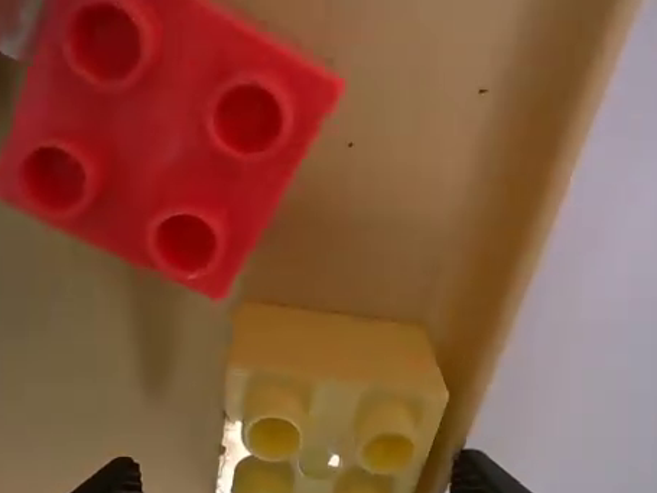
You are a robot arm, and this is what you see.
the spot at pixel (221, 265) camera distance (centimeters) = 6.7
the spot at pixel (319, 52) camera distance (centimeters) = 7.9
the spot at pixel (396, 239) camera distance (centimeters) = 9.1
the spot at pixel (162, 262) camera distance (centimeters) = 6.5
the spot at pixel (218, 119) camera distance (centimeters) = 6.1
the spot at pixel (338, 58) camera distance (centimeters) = 7.9
